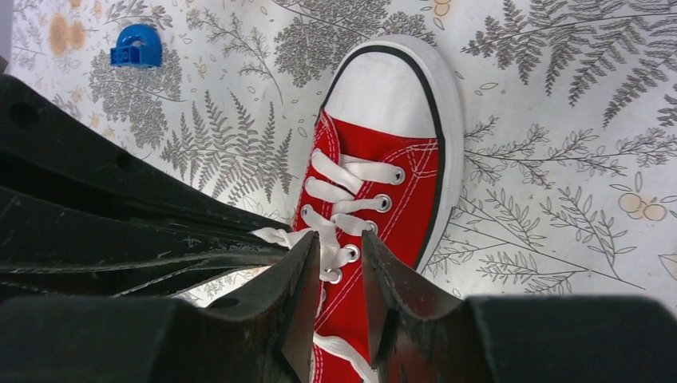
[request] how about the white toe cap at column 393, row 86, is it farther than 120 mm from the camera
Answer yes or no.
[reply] Yes
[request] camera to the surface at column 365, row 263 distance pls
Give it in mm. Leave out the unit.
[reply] 134
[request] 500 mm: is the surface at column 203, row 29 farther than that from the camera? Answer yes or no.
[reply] No
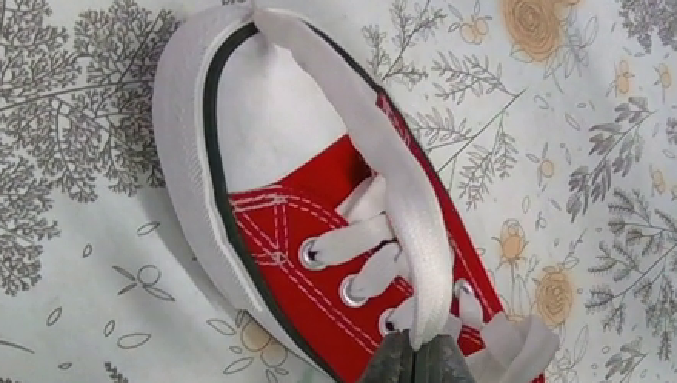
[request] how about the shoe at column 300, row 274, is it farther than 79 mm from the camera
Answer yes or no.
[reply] Yes
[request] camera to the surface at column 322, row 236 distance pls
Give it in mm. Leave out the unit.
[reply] 197
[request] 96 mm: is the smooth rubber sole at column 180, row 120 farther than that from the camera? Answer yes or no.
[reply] Yes
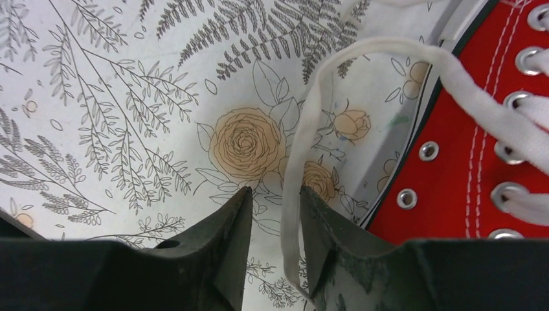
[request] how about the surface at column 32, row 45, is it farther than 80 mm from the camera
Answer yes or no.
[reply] Yes
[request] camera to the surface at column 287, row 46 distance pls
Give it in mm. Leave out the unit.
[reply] 145
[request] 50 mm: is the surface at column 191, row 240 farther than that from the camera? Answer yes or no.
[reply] Yes
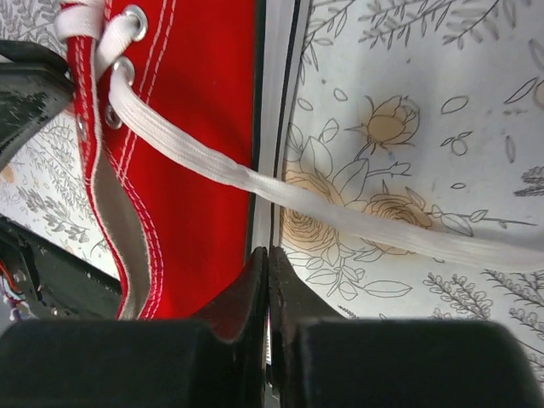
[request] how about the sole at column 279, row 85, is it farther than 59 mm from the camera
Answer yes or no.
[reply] Yes
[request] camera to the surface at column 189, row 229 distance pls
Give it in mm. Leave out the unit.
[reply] 154
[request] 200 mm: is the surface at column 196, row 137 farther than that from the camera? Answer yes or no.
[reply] No
